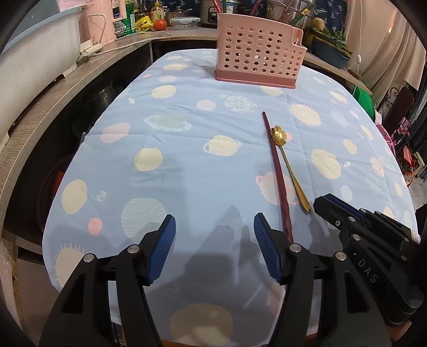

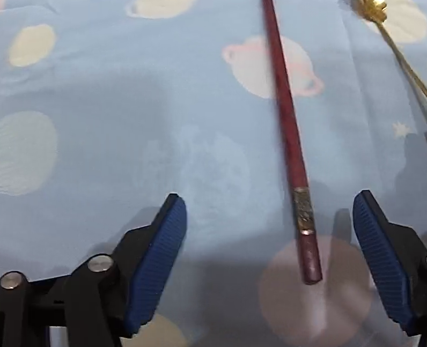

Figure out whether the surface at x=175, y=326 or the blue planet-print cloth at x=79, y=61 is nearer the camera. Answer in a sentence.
From the camera's viewpoint, the closer of the blue planet-print cloth at x=79, y=61 and the surface at x=175, y=326 is the surface at x=175, y=326.
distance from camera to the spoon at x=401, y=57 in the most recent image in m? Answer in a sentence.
The spoon at x=401, y=57 in the most recent image sits 0.159 meters from the camera.
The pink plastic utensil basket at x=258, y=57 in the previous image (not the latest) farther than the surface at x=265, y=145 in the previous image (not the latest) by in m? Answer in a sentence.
Relative to the camera, the pink plastic utensil basket at x=258, y=57 in the previous image (not the latest) is deeper than the surface at x=265, y=145 in the previous image (not the latest) by 0.052 meters.
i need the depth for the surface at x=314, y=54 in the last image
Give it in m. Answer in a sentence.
The surface at x=314, y=54 in the last image is at a depth of 0.162 meters.
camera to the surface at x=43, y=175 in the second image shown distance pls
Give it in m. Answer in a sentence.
Seen from the camera, the surface at x=43, y=175 in the second image shown lies at a depth of 0.146 meters.
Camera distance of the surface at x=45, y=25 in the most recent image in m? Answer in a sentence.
The z-distance from the camera to the surface at x=45, y=25 in the most recent image is 0.178 meters.
